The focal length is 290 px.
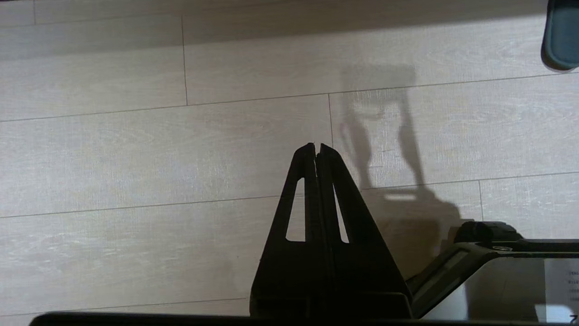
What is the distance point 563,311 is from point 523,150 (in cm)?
34.9

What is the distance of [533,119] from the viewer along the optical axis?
0.578 meters

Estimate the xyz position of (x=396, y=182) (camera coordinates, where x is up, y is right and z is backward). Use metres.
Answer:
(-0.035, 0.208, -0.581)

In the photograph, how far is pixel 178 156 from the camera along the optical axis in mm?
592

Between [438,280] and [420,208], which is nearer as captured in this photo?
[438,280]

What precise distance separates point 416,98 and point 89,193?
2.265 ft

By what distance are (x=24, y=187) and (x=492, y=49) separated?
39.06 inches

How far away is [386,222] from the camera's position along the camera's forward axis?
0.579 m

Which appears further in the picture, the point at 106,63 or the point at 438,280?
the point at 106,63

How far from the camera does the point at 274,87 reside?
0.592 meters

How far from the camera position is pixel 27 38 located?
605 mm

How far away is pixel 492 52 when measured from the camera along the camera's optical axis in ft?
1.911

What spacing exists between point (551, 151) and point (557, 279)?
0.361 m

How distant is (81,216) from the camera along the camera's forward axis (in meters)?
0.593

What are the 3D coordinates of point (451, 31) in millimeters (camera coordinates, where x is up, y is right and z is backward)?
(266, 322, -586)

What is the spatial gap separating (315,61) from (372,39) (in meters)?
0.122

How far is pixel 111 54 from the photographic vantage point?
601mm

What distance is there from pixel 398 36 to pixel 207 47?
0.387 meters

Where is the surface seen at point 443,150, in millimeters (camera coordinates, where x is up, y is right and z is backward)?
(28, 303, -581)

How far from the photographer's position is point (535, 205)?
57.3 cm
